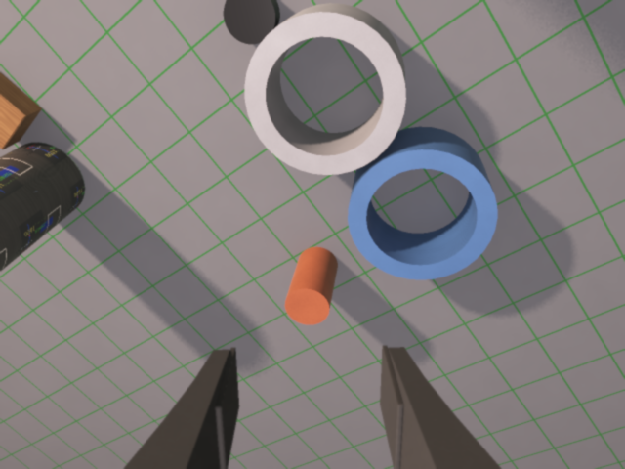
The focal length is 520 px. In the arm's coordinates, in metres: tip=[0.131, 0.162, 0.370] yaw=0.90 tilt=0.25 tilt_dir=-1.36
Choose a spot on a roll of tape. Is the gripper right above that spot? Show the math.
Roll of tape: pixel (306, 139)
Where the gripper would land: (374, 67)
Offset right in the picture ~ -0.045 m
Offset up in the picture ~ -0.045 m
Picture right, in the arm's axes = (cos(yaw), sin(yaw)) = (cos(0.90), sin(0.90)) = (0.622, 0.783)
Picture up, in the arm's axes = (-sin(yaw), cos(yaw)) = (-0.783, 0.622)
Move = offset right * picture right + offset up * picture up = -0.045 * (0.622, 0.783) + (-0.045) * (-0.783, 0.622) = (0.007, -0.063) m
Target = tip + move = (0.131, 0.162) + (0.007, -0.063) = (0.138, 0.099) m
Length of the move = sqrt(0.007**2 + (-0.063)**2) = 0.063 m
Lined up (within 0.02 m)? 0.063 >= 0.02, so no
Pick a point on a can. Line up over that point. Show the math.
Can: pixel (35, 195)
Where the gripper would land: (374, 67)
Offset right in the picture ~ -0.242 m
Offset up in the picture ~ -0.084 m
Picture right, in the arm's axes = (cos(yaw), sin(yaw)) = (cos(0.90), sin(0.90)) = (0.622, 0.783)
Picture up, in the arm's axes = (-sin(yaw), cos(yaw)) = (-0.783, 0.622)
Move = offset right * picture right + offset up * picture up = -0.242 * (0.622, 0.783) + (-0.084) * (-0.783, 0.622) = (-0.085, -0.242) m
Target = tip + move = (0.131, 0.162) + (-0.085, -0.242) = (0.046, -0.080) m
Length of the move = sqrt((-0.085)**2 + (-0.242)**2) = 0.256 m
Lined up before moving (within 0.02 m)? 0.256 >= 0.02, so no
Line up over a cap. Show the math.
Cap: pixel (251, 19)
Where the gripper would land: (374, 67)
Offset right in the picture ~ -0.082 m
Offset up in the picture ~ 0.033 m
Picture right, in the arm's axes = (cos(yaw), sin(yaw)) = (cos(0.90), sin(0.90)) = (0.622, 0.783)
Picture up, in the arm's axes = (-sin(yaw), cos(yaw)) = (-0.783, 0.622)
Move = offset right * picture right + offset up * picture up = -0.082 * (0.622, 0.783) + 0.033 * (-0.783, 0.622) = (-0.077, -0.044) m
Target = tip + move = (0.131, 0.162) + (-0.077, -0.044) = (0.054, 0.118) m
Length of the move = sqrt((-0.077)**2 + (-0.044)**2) = 0.089 m
Lined up before moving (within 0.02 m)? 0.089 >= 0.02, so no
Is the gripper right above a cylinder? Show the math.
Cylinder: pixel (312, 286)
Where the gripper would land: (374, 67)
Offset right in the picture ~ -0.037 m
Offset up in the picture ~ -0.149 m
Picture right, in the arm's axes = (cos(yaw), sin(yaw)) = (cos(0.90), sin(0.90)) = (0.622, 0.783)
Picture up, in the arm's axes = (-sin(yaw), cos(yaw)) = (-0.783, 0.622)
Move = offset right * picture right + offset up * picture up = -0.037 * (0.622, 0.783) + (-0.149) * (-0.783, 0.622) = (0.094, -0.122) m
Target = tip + move = (0.131, 0.162) + (0.094, -0.122) = (0.225, 0.040) m
Length of the move = sqrt(0.094**2 + (-0.122)**2) = 0.154 m
Lined up (within 0.02 m)? 0.154 >= 0.02, so no
